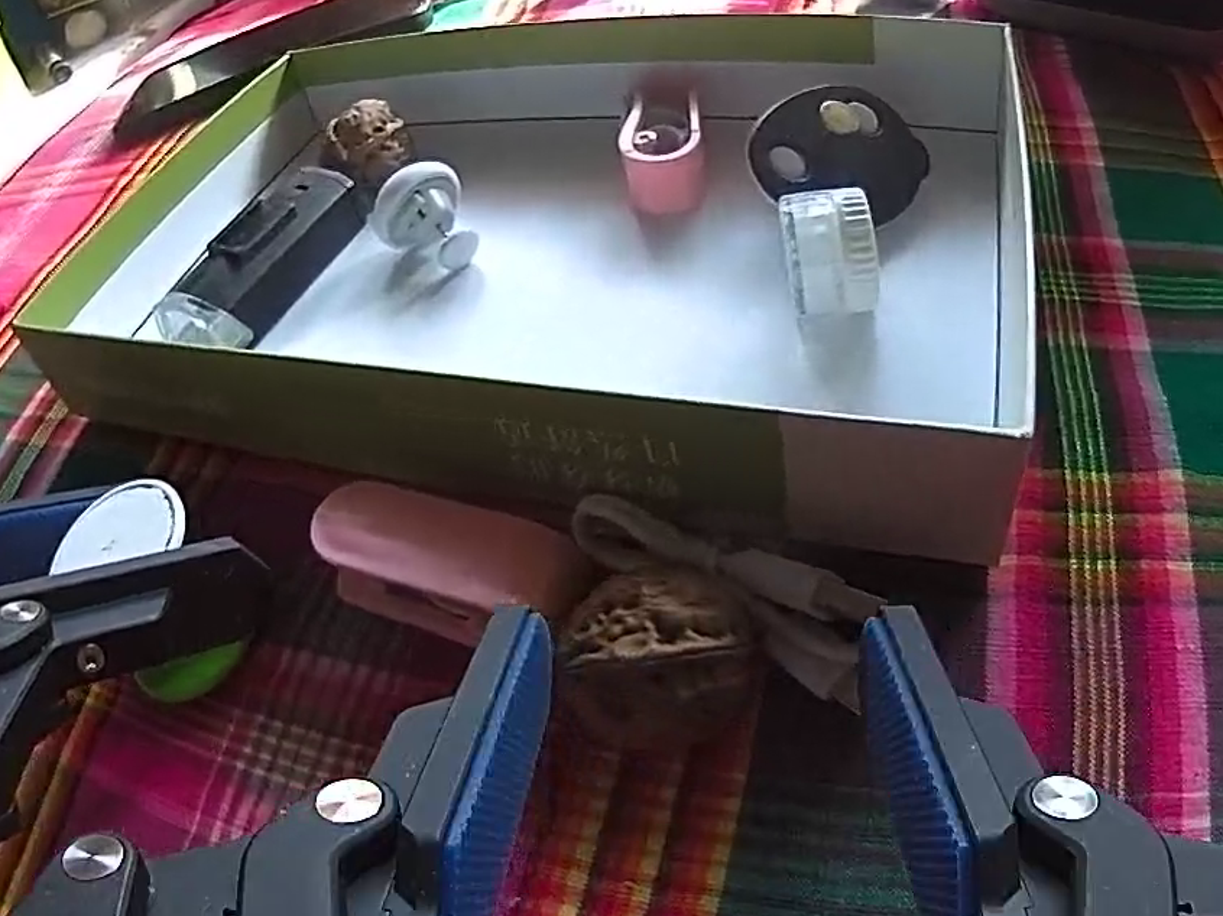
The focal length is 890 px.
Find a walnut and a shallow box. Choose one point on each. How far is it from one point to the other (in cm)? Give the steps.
Walnut: pixel (658, 659), depth: about 12.3 cm
Shallow box: pixel (602, 353), depth: about 19.7 cm
Difference across the image: about 5.0 cm
Depth difference = 19.7 - 12.3 = 7.4 cm
Distance = sqrt(difference across the image^2 + depth difference^2) = sqrt(5.0^2 + 7.4^2) = 8.9 cm
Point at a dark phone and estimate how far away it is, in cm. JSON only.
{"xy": [184, 91], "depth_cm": 33.9}
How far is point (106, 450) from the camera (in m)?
0.201
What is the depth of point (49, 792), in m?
0.135
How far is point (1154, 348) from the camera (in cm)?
17.9
